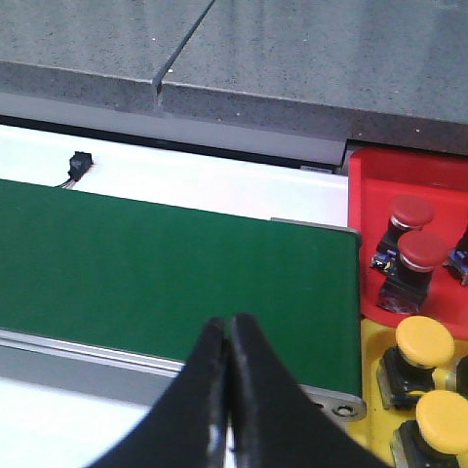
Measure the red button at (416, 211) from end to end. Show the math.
Real size: about 3.5 cm
Edge pixels: (391, 211), (433, 211)
Size in the image = 433 - 391 = 42 px
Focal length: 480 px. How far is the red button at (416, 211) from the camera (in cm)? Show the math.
Depth = focal length * real size / size in the image = 480 * 3.5 / 42 = 40.0 cm
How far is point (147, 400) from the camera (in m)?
0.366
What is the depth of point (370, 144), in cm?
55.7
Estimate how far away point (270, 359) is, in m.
0.090
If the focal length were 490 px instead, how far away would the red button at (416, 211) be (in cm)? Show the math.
Depth = focal length * real size / size in the image = 490 * 3.5 / 42 = 40.8 cm
